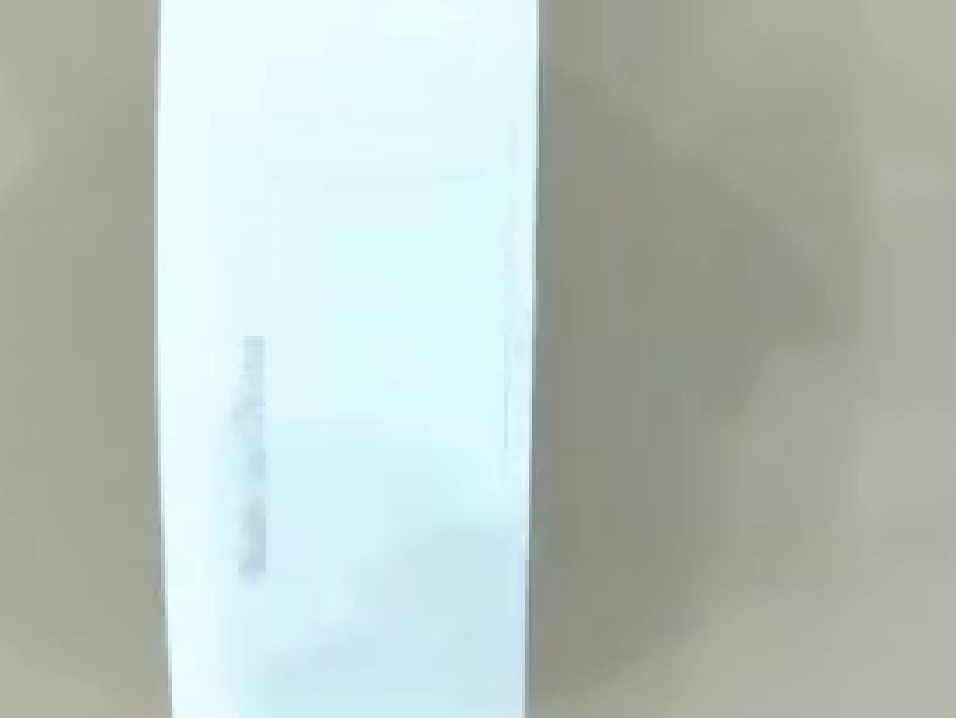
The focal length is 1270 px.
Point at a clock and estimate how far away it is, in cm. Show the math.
Location: (344, 418)
Opposite edges: (159, 416), (530, 416)
Size in pixels = 530 − 159 = 371 px
True size ≈ 4.7 cm
Depth = focal length × true size ÷ size in pixels = 1270 × 4.7 ÷ 371 = 16.1 cm
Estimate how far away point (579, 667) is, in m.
0.242
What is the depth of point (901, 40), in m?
0.226
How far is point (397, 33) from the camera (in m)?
0.151
